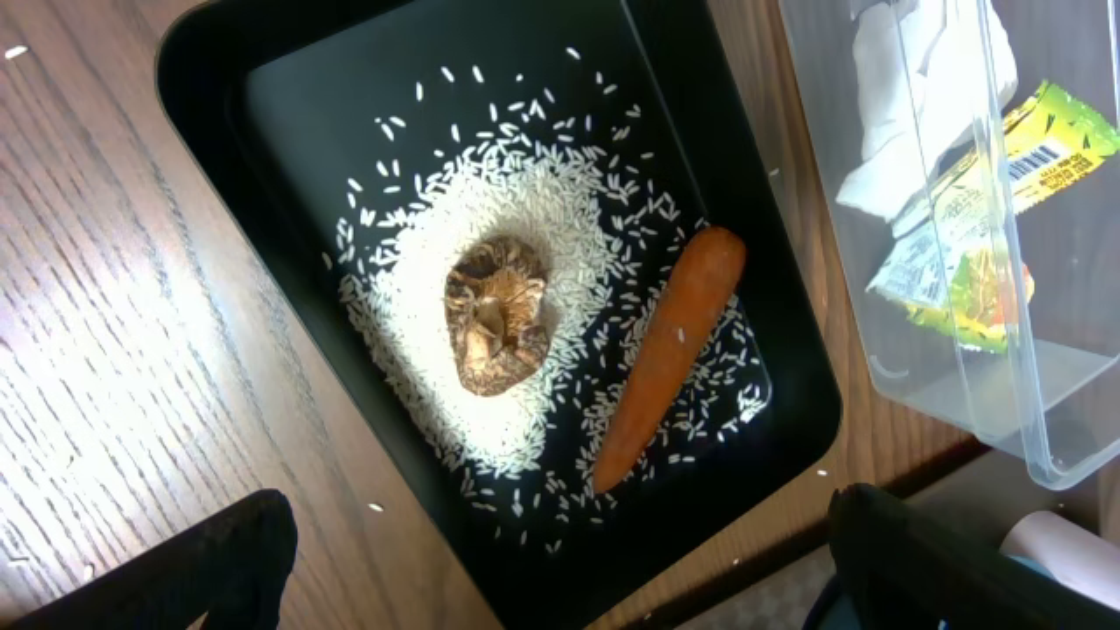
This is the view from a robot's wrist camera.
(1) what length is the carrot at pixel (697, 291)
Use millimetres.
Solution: around 134 mm
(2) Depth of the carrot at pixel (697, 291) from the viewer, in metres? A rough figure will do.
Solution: around 0.25 m
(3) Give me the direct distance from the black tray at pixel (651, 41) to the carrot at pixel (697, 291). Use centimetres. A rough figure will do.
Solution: around 11 cm
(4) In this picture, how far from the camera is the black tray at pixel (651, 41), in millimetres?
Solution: around 246 mm
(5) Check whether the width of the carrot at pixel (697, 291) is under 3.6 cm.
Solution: yes
